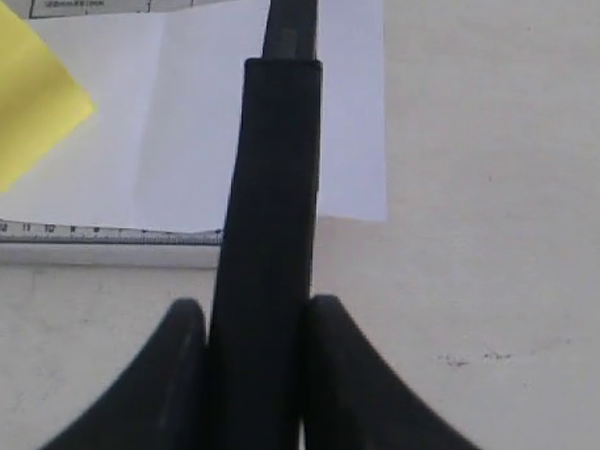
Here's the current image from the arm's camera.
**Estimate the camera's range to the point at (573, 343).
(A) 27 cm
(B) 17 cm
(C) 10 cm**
(A)

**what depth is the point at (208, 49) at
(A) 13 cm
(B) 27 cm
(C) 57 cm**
(B)

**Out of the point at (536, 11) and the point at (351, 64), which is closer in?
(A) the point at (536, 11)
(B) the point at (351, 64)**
(B)

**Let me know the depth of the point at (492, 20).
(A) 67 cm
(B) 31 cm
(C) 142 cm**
(B)

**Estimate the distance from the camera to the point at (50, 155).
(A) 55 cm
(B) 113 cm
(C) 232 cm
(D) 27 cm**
(D)

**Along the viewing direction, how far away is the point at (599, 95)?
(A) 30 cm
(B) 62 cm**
(A)

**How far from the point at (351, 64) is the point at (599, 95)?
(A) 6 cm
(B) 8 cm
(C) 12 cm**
(C)

